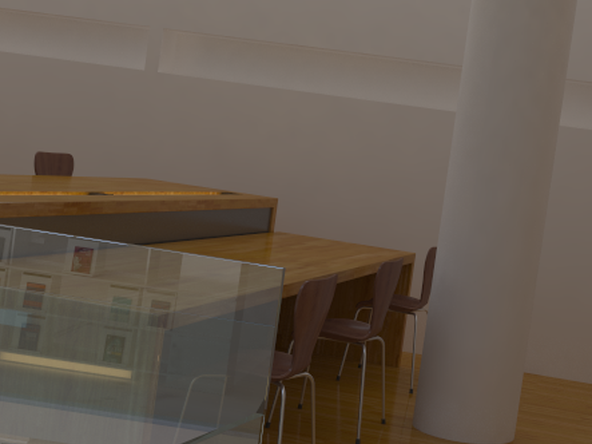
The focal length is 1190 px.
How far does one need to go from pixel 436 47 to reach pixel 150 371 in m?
3.91

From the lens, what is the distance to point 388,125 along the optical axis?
6699 millimetres

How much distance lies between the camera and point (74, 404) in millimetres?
3181

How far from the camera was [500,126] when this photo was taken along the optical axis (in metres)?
4.61

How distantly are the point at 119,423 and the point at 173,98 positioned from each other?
4139 mm

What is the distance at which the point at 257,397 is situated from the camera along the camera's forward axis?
3064mm

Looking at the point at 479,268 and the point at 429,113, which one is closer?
the point at 479,268

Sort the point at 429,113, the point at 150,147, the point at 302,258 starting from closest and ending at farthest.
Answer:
1. the point at 302,258
2. the point at 429,113
3. the point at 150,147

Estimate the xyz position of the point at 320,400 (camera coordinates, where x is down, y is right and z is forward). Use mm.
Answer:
(772, 107, 5165)

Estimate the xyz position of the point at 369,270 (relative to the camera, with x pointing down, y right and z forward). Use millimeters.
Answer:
(217, 327, 5262)

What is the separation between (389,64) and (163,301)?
405 cm

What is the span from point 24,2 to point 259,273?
15.8 feet

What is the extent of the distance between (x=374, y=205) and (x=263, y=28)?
1211 mm

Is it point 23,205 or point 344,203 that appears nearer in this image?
point 23,205

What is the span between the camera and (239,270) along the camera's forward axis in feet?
10.0

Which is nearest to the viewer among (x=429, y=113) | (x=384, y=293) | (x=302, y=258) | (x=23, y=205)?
(x=23, y=205)

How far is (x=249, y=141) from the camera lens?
22.8ft

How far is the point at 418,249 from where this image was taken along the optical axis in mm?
6661

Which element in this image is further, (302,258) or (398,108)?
(398,108)

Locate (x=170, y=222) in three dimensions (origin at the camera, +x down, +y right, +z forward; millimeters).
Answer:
(2, -521, 5086)

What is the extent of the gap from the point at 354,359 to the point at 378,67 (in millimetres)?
1772

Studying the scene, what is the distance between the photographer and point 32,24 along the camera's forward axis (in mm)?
7598

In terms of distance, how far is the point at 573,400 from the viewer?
5840 mm
